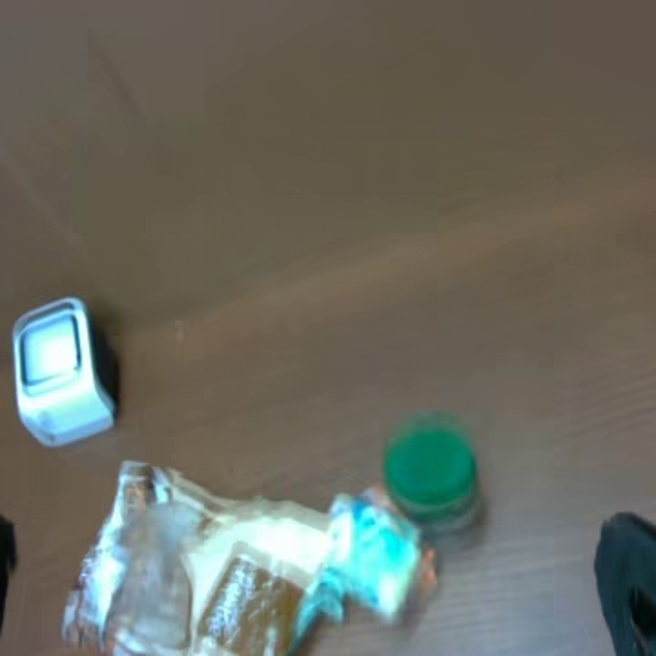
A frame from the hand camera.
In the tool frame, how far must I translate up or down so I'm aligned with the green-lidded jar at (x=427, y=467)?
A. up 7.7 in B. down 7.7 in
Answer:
B
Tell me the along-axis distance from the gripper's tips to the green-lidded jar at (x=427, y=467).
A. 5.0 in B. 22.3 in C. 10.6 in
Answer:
C
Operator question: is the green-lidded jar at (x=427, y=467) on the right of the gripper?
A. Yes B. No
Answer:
A
